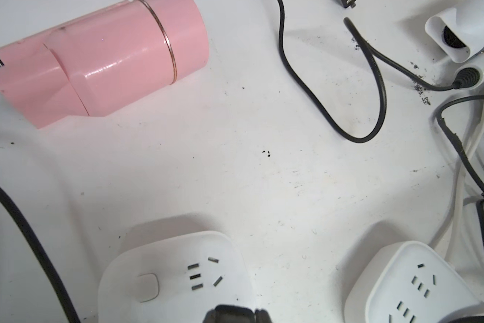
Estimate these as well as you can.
When shrinking the frame from the left edge only, which survives the crop longest, the pink blow dryer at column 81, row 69 or the white power strip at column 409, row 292?

the white power strip

Sliding the white power strip straight sideways in the image until it meets the pink blow dryer, which direction would it travel: right or left?

left

Scanning this photo from bottom to top, which do you reach first, the white power strip or the pink blow dryer?

the white power strip

Ranking the objects by how close they appear to the image's bottom edge, closest first, does the pink blow dryer rank above the white power strip?

no

